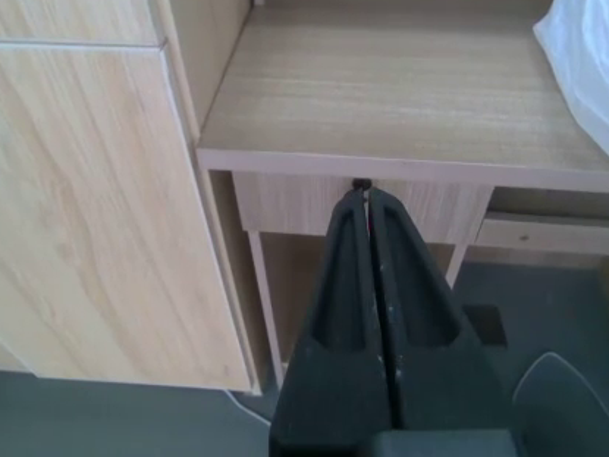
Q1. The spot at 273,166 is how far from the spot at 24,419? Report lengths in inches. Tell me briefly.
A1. Roughly 32.9 inches in a straight line.

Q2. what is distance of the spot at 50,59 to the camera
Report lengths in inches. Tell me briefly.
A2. Estimated at 17.2 inches.

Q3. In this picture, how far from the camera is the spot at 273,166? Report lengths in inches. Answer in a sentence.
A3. The depth is 20.1 inches.

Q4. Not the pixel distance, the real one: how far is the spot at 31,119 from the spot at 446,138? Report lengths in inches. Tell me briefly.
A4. Around 17.0 inches.

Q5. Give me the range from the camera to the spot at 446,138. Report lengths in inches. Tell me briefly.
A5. Approximately 20.2 inches.

